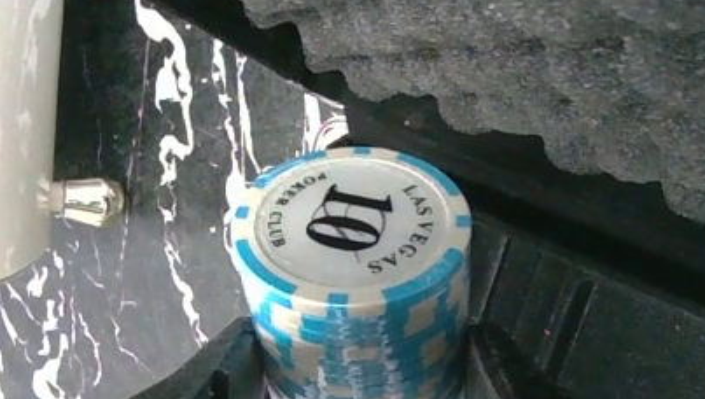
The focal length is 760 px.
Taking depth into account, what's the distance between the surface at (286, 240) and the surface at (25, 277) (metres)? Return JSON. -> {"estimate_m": 0.350}
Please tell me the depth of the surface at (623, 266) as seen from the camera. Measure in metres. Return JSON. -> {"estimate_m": 0.204}
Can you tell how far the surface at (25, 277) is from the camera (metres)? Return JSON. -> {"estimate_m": 0.428}
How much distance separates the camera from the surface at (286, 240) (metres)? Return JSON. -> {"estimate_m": 0.123}
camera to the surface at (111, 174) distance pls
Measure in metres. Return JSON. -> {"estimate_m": 0.379}
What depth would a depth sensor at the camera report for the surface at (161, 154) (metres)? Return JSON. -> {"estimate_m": 0.358}
